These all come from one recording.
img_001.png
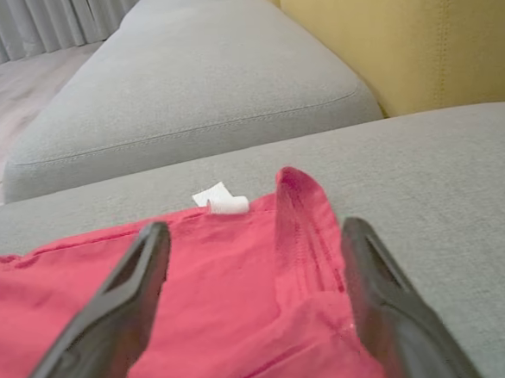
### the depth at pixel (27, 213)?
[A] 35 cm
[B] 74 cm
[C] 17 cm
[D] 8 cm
[A] 35 cm

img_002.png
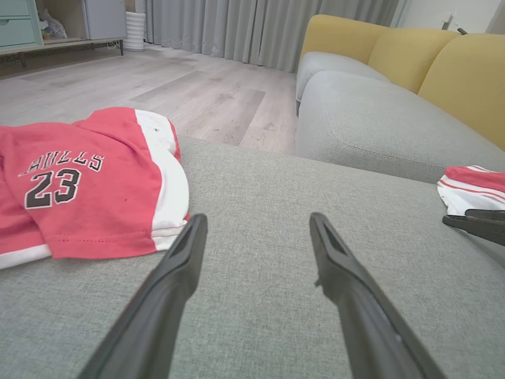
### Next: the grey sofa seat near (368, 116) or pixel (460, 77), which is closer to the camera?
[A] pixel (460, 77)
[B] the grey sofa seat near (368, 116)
[B] the grey sofa seat near (368, 116)

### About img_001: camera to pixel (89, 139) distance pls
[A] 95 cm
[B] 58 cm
[B] 58 cm

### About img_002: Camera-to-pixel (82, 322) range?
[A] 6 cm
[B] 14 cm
[B] 14 cm

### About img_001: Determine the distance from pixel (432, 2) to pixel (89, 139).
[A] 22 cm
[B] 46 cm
[B] 46 cm

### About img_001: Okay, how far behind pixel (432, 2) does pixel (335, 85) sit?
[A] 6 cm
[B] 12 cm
[B] 12 cm

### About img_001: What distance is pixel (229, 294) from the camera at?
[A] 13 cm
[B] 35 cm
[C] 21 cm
[C] 21 cm

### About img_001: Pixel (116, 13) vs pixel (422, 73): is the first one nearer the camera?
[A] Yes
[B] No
[B] No

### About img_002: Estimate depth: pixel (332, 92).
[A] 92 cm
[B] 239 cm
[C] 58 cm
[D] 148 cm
[A] 92 cm

